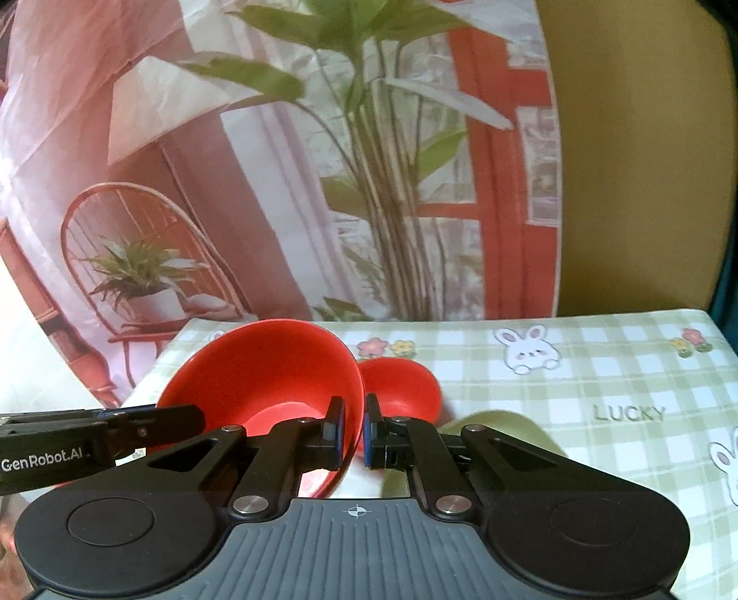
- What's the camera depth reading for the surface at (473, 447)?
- The z-distance from the camera to the surface at (473, 447) is 7.6 cm.
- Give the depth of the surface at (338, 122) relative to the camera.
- The surface at (338, 122) is at a depth of 34.4 cm.
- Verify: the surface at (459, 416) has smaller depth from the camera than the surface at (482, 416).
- no
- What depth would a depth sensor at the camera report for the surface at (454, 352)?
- The depth of the surface at (454, 352) is 41.2 cm.
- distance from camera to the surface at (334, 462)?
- Measured from the camera, the surface at (334, 462) is 9.1 cm away.
